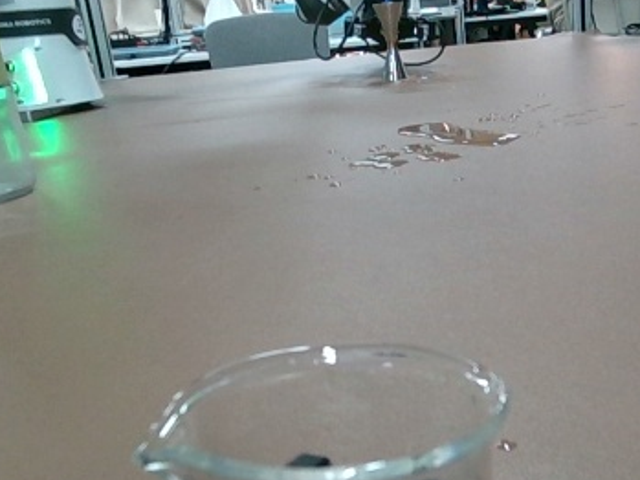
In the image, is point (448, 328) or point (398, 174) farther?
point (398, 174)

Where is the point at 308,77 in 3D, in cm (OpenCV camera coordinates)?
(-1.7, -28.3, 124.0)

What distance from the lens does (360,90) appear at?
981 mm

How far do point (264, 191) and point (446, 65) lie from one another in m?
0.791

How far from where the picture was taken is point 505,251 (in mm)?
332

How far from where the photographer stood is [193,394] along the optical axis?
0.145 meters

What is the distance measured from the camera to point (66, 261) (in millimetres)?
406

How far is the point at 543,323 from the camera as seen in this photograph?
25.7 centimetres

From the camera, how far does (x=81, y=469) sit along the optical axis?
0.215 meters

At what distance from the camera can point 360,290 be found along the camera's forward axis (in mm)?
312

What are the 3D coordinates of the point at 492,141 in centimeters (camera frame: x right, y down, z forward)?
(14.1, -8.0, 56.7)

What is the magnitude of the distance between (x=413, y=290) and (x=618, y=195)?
0.538ft

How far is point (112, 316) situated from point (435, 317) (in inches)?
5.56

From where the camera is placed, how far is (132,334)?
30.1 centimetres

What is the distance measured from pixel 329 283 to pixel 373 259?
32 millimetres

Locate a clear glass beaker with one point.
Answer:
[329,458]

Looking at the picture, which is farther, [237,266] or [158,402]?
[237,266]
